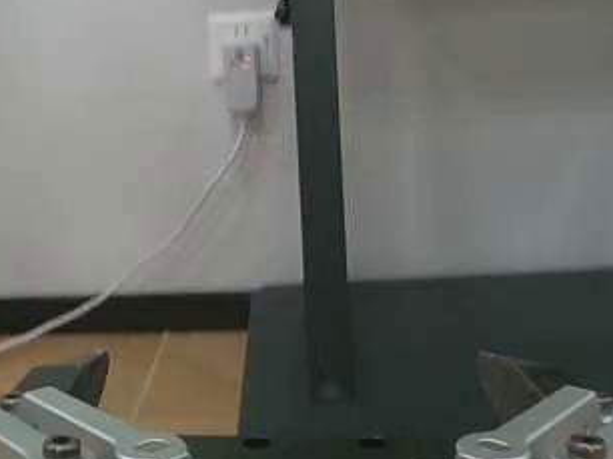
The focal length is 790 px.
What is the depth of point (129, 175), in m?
1.070
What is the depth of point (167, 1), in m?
1.007
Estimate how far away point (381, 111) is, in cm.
102.1
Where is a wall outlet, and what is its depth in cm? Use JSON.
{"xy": [233, 31], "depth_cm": 100.2}
